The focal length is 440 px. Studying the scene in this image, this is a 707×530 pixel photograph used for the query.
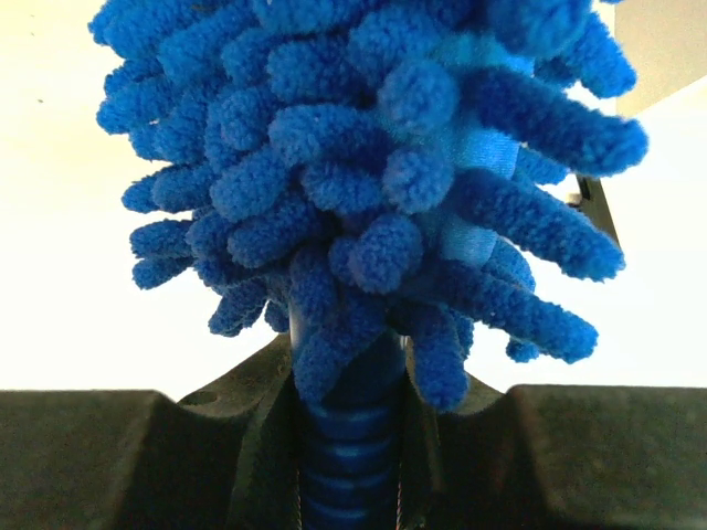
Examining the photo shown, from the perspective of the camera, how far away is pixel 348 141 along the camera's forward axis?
0.063 metres

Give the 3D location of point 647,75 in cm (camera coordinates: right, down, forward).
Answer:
(26.0, -16.7, 37.9)

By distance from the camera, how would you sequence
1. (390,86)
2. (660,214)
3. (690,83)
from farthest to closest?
(660,214), (690,83), (390,86)

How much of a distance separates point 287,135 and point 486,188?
0.099 ft

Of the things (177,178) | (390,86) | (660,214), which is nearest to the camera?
(390,86)

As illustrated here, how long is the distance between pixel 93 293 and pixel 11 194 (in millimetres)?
103

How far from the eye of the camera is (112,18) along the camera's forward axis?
7.3 cm

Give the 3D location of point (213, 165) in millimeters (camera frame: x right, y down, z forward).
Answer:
(-23, -17, 72)

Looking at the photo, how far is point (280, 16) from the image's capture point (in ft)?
0.201

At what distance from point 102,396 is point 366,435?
6.4cm

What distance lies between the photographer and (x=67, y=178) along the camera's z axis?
1.158 ft

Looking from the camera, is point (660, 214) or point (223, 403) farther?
point (660, 214)

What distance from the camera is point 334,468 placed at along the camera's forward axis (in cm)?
9.2

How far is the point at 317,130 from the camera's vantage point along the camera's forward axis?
6.2 centimetres

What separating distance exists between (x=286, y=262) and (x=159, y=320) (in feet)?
1.037

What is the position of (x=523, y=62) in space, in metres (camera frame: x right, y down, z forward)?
(0.023, -0.028, 0.059)

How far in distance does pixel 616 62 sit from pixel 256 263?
62 millimetres

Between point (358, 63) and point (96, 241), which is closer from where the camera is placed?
point (358, 63)

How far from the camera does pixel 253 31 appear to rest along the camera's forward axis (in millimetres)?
65

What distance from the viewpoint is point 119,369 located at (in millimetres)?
346

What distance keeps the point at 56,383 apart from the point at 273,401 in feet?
1.155

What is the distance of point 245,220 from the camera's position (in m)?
0.070
